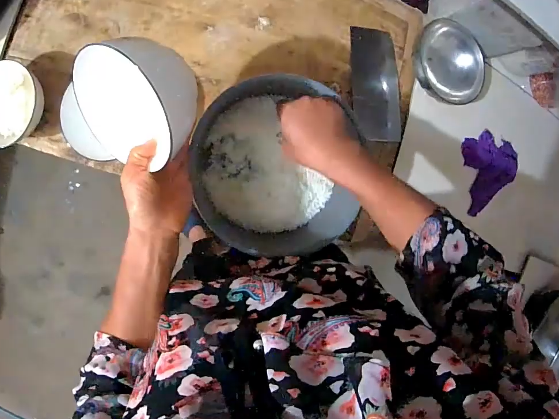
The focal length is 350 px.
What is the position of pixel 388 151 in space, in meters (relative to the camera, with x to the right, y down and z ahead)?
(0.194, -0.098, 0.592)

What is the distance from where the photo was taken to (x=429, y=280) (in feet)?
1.07

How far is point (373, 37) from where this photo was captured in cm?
56.3

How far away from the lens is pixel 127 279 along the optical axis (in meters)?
0.32

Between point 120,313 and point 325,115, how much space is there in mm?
314

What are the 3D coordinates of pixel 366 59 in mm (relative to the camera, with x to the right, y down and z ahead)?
(161, -258, 567)

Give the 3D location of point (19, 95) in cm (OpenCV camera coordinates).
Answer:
(-40.7, -18.1, 42.3)

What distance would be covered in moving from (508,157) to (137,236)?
0.70m

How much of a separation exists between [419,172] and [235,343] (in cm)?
48.2

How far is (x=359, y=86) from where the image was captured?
57.0cm

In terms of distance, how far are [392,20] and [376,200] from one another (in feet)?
1.30

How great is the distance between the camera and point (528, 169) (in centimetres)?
63.0

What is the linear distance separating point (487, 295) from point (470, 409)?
0.13m

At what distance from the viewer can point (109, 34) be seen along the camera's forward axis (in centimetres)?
47.5

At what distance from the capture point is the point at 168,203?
1.129ft

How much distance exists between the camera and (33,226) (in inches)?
43.34

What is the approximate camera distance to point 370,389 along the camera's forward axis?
0.584 ft
